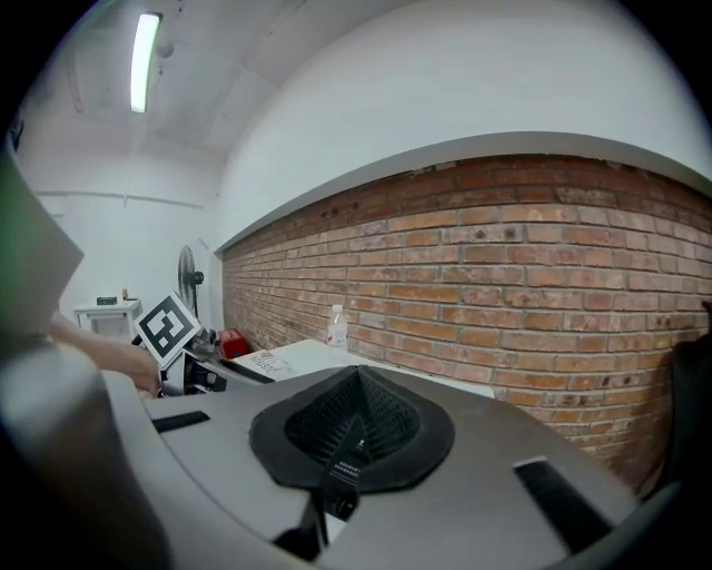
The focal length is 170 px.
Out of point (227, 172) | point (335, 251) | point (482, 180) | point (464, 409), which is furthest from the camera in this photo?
point (227, 172)

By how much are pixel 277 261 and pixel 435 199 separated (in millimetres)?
988

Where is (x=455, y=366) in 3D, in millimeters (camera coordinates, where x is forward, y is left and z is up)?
(445, -305, -258)

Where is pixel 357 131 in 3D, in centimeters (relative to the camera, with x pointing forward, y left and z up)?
(49.3, -0.3, 55.5)

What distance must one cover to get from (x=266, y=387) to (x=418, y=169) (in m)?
0.69

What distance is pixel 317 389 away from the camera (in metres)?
0.08

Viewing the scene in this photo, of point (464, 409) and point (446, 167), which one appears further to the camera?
point (446, 167)

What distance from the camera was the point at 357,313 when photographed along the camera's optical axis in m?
0.67

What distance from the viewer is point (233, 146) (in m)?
2.01

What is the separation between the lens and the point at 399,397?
0.07 meters

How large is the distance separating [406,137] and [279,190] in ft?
2.26

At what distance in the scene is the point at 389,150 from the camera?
16.72 inches

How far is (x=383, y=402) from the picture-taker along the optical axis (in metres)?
0.08

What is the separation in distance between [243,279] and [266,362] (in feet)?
4.52

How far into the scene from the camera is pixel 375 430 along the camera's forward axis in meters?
0.08

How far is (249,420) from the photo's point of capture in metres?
0.05

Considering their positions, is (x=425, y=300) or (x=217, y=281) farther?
(x=217, y=281)

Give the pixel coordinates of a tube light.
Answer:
(142, 61)
